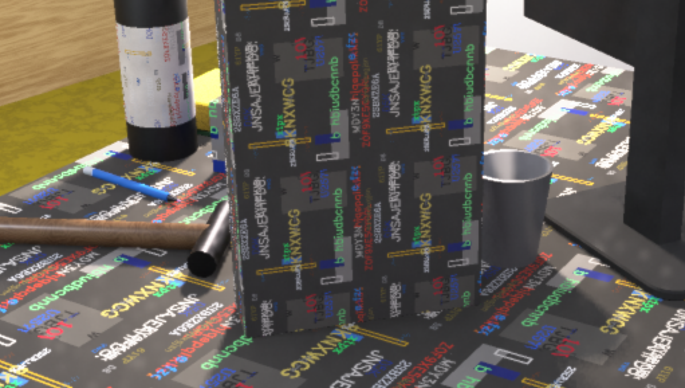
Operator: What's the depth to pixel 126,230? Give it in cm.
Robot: Depth: 120.1 cm.
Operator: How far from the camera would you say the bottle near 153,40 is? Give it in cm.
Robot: The depth is 135.2 cm.
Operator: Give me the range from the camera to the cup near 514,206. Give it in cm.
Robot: Around 112.2 cm.
